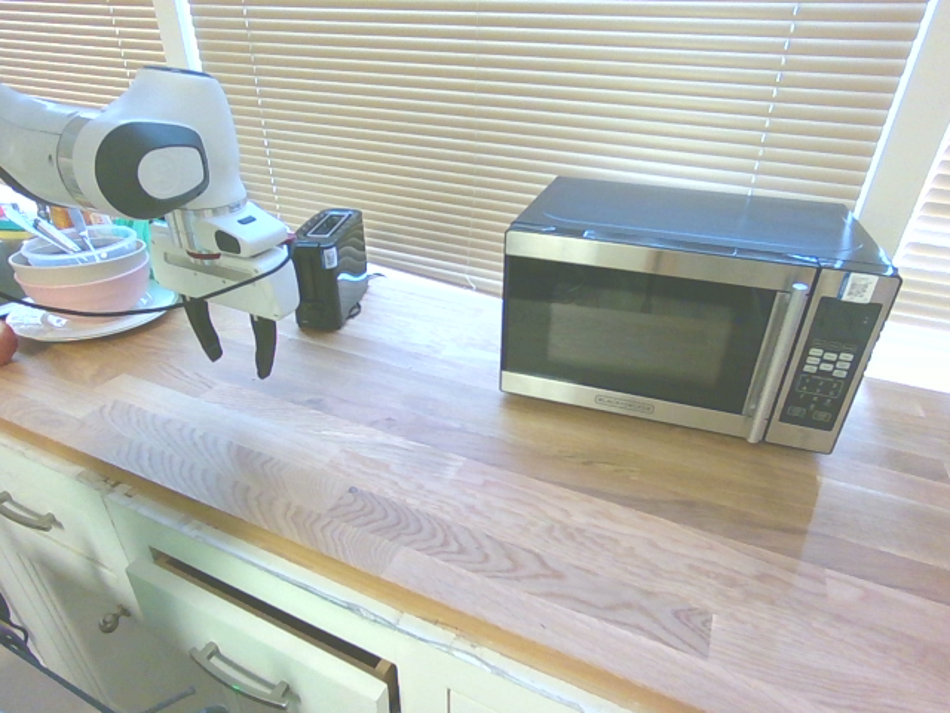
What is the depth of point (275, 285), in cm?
63.9
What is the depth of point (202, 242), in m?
0.624
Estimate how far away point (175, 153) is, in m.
0.536
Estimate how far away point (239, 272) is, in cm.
65.5
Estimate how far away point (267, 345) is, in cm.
71.3
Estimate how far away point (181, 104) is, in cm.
55.4
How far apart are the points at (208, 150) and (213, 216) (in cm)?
7.1
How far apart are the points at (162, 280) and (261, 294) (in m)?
0.162
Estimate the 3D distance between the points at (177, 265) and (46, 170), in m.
0.182
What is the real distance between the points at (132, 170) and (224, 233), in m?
0.115
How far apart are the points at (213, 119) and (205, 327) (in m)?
0.267
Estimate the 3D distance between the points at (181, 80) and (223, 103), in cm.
4.4
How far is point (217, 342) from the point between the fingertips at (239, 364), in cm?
4.4
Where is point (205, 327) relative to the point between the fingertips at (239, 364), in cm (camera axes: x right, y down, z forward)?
-3.7, -4.7, -1.5
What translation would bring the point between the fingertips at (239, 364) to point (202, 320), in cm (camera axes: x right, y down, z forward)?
-3.7, -5.6, -2.2
